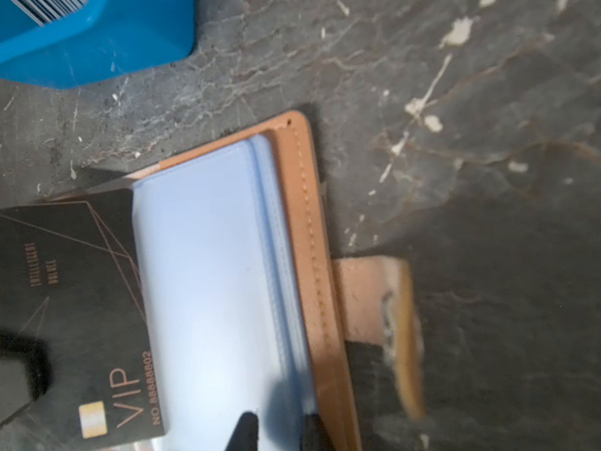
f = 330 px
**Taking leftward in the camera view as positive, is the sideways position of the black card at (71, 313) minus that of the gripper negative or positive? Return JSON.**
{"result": "positive"}

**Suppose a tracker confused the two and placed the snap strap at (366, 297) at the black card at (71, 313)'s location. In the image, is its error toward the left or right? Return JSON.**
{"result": "left"}

